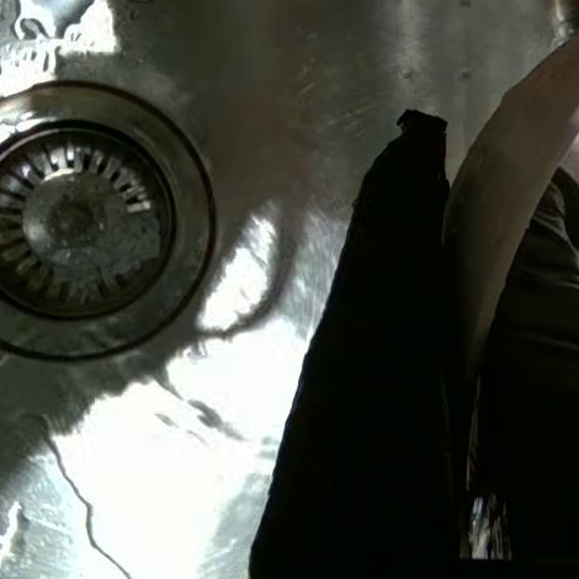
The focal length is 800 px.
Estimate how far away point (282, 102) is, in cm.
34.5
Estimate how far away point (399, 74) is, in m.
0.35
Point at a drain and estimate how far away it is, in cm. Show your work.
Position in the image: (67, 196)
Endpoints: (64, 83), (64, 356)
Apparent span = 356 - 83 = 273 px
Actual span ≈ 11.2 cm
Depth = focal length × actual span / apparent span = 800 × 11.2 / 273 = 32.8 cm
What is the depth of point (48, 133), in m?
0.33
